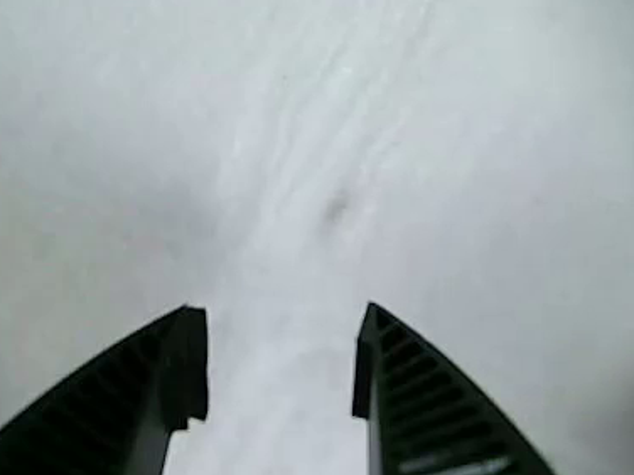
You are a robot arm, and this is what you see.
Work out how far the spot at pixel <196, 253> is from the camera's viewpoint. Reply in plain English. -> 17.4 centimeters or so.
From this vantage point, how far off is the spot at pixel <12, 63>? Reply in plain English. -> I'd estimate 17.9 centimeters.
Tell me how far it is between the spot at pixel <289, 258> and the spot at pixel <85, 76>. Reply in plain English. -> Estimated: 6.7 centimeters.
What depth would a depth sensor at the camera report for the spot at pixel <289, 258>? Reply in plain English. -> I'd estimate 17.7 centimeters.
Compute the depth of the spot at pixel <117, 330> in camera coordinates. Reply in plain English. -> 16.6 centimeters, roughly.
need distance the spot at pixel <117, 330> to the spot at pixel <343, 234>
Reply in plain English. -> ~5.7 centimeters
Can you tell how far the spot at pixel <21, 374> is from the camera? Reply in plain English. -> That's 16.1 centimeters.
